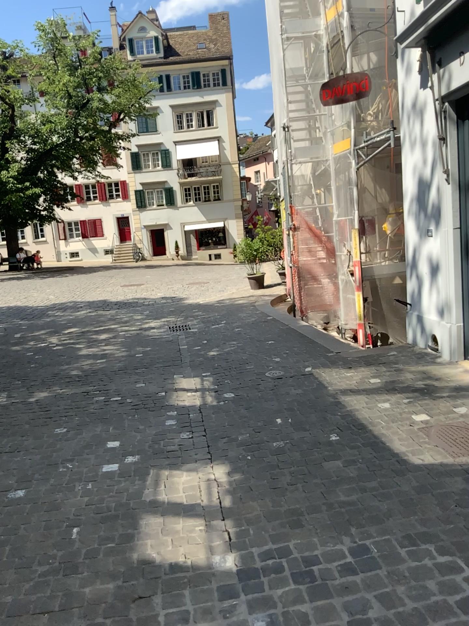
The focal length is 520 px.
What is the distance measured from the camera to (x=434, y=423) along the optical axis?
3.63 metres

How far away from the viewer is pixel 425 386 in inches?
175

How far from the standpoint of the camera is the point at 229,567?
2316 mm

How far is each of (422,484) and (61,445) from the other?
2.52 m

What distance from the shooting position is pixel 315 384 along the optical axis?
4.82 m

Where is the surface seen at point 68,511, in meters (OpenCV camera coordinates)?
(-0.93, 1.11, 2.91)

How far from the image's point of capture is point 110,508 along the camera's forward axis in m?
2.90

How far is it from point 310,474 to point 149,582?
3.91ft

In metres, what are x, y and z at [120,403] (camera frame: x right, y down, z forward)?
(-1.05, 0.83, 4.72)

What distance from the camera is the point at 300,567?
226cm

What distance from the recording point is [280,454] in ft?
11.2

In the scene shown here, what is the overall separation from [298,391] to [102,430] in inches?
67.3

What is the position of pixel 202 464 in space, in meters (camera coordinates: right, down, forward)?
(-0.21, 0.99, 3.38)

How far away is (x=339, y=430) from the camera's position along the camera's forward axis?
3.70m

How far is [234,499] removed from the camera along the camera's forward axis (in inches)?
115

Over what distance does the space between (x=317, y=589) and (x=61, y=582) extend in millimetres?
1115

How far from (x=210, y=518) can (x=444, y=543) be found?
1143 millimetres
